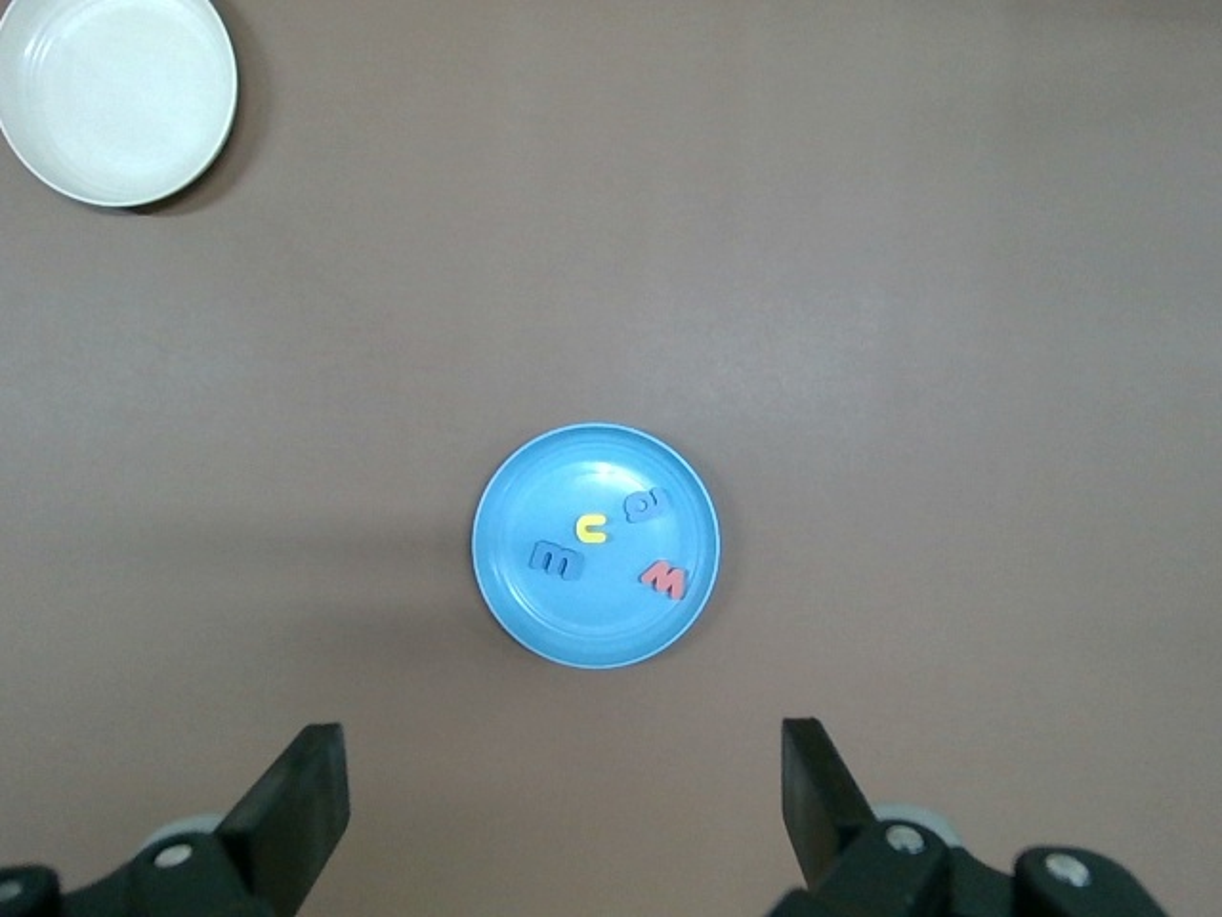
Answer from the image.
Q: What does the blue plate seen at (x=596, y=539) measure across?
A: I'd estimate 19.8 centimetres.
